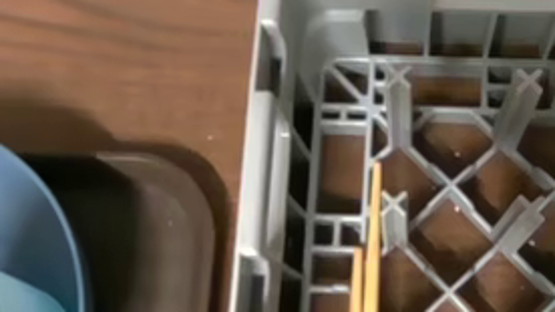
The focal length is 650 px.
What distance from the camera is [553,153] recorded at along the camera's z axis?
0.326m

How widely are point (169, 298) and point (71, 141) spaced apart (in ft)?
0.357

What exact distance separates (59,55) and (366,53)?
0.600ft

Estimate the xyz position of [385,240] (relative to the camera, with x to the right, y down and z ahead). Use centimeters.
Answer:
(5.3, 4.1, 31.1)

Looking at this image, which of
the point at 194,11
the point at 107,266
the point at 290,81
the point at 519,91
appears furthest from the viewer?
the point at 194,11

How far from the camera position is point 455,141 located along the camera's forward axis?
339 mm

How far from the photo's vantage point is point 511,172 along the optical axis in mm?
330

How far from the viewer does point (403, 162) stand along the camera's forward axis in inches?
13.33

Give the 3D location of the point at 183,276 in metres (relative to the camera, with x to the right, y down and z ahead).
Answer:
(-0.047, 0.064, 0.350)

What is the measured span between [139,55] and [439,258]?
0.683 ft

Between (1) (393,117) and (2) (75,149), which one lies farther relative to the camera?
(2) (75,149)

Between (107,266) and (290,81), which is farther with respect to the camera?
(107,266)

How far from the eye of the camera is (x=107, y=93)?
395 millimetres

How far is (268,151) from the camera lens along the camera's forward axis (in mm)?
264

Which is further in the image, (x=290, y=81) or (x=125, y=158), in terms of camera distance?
(x=125, y=158)

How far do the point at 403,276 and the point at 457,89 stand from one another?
0.345 feet

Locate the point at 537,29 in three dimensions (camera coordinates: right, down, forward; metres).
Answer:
(0.129, -0.063, 0.313)

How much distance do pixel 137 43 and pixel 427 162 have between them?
0.183 meters

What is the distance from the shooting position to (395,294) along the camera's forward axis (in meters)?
0.322

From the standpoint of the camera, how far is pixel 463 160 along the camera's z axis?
0.336m

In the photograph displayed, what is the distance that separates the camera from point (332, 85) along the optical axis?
0.355 meters

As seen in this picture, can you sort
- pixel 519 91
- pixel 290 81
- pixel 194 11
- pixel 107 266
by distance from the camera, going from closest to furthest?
pixel 519 91, pixel 290 81, pixel 107 266, pixel 194 11

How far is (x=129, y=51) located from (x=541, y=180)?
24.4cm
